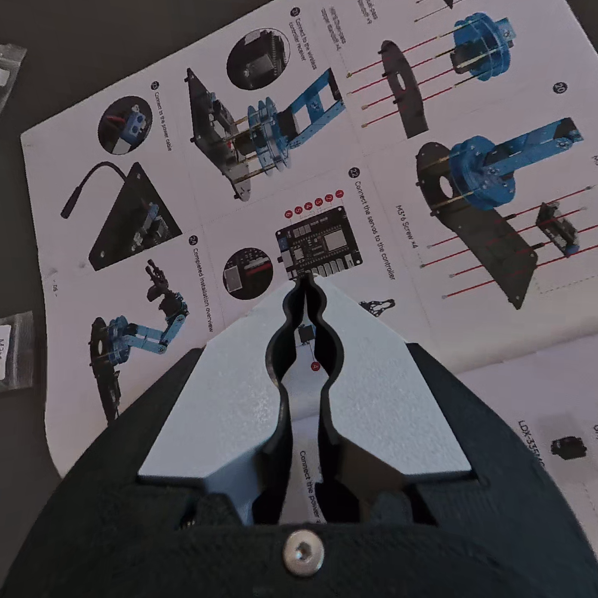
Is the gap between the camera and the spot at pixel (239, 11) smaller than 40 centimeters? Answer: Yep
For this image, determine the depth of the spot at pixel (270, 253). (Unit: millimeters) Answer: 162 millimeters
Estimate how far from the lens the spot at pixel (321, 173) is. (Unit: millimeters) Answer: 162 millimeters
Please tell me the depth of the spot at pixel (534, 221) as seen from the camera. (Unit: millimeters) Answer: 130 millimeters
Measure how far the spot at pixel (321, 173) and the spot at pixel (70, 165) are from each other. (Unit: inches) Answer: 5.9 inches
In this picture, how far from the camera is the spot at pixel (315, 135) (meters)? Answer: 0.166 meters
